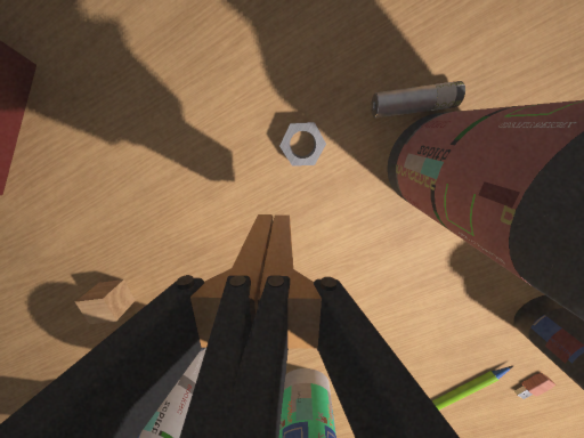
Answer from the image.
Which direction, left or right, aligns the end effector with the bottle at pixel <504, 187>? Looks like right.
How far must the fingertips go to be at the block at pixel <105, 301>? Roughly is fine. It measures 162 mm.
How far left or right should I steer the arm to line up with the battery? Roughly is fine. Around 83 mm to the right.
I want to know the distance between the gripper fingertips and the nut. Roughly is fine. Around 60 mm, I'd say.
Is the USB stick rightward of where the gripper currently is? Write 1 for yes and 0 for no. 1
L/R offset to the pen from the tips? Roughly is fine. Probably 202 mm to the right.
